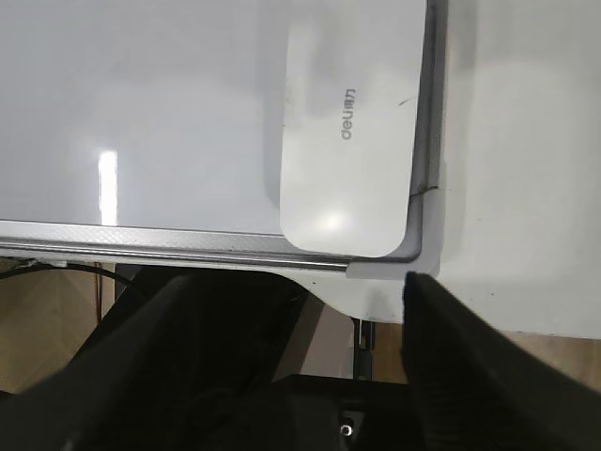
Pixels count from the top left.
How far would the fingers have to move in a straight line to touch the eraser seen at [347, 141]? Approx. 0.109 meters
